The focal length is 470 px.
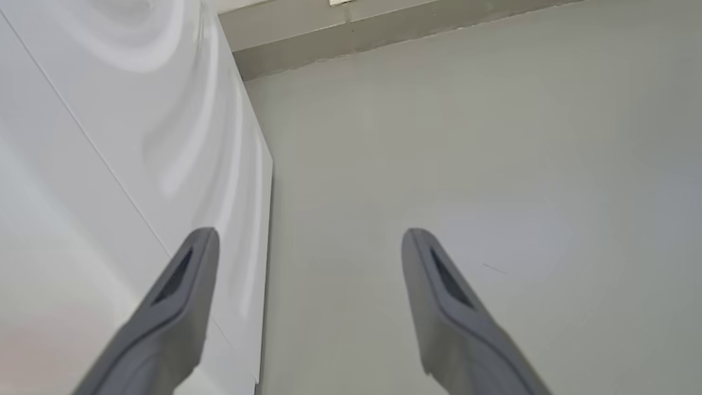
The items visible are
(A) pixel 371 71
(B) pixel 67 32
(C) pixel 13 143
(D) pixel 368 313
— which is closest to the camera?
(C) pixel 13 143

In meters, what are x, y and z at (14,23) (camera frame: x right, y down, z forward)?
(-0.188, -0.098, 0.237)

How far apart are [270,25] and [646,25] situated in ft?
2.639

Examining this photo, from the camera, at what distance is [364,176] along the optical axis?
803mm

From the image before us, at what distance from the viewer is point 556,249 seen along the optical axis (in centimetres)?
62.9

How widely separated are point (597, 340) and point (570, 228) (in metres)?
0.167

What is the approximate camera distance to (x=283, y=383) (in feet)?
1.797

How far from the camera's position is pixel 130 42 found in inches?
14.59

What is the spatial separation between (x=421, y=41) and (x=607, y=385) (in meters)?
0.846

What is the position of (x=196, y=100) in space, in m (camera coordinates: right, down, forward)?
(-0.175, -0.110, 0.505)

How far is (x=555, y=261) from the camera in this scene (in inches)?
24.28

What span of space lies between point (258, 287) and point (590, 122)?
0.599 meters

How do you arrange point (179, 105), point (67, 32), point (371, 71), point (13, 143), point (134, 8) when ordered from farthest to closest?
point (371, 71), point (179, 105), point (134, 8), point (67, 32), point (13, 143)

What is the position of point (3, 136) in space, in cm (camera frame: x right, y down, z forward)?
(-18.2, -3.2, 22.1)

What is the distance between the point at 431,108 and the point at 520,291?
1.429 ft

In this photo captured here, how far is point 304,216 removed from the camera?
0.751 m

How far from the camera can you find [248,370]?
0.504 metres

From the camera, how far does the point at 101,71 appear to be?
319 mm

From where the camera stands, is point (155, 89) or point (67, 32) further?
point (155, 89)

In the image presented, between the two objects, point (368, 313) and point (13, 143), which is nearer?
point (13, 143)

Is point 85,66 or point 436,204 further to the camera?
point 436,204

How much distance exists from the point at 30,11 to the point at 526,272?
1.911 feet

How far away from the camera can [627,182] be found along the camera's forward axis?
0.693 meters
